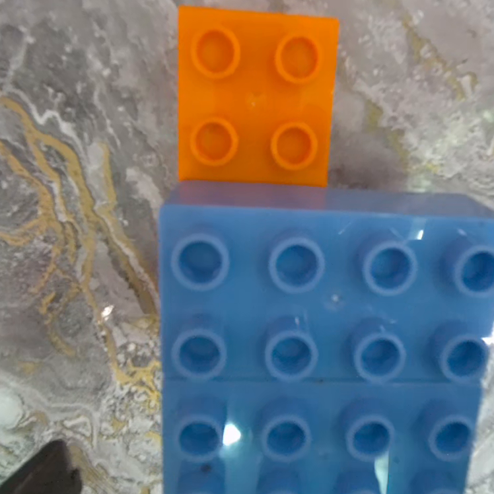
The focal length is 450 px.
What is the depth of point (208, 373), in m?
0.078
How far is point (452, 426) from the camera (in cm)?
9.0
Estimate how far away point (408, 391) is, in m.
0.087
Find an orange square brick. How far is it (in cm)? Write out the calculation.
Pixel: (258, 96)
Endpoints: (178, 93), (333, 99)
Apparent size = √((333 − 178)² + (99 − 93)²) = 155 px
Real size ≈ 3.1 cm
Distance from the camera = focal length × real size ÷ apparent size = 450 × 3.1 ÷ 155 = 9.0 cm
